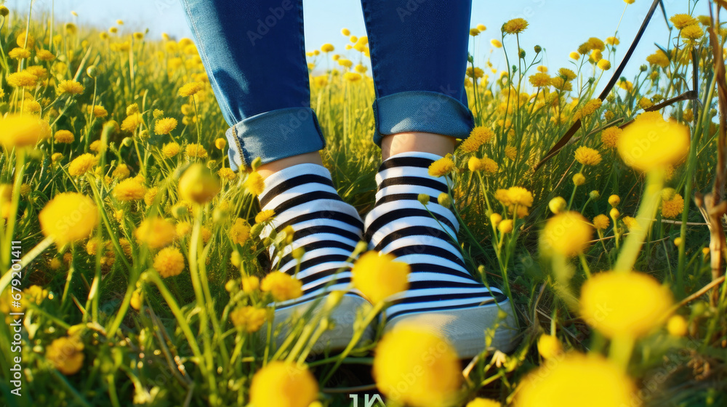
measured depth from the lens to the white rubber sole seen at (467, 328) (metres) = 0.634
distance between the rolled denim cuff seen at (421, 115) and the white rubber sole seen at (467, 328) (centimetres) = 32.9
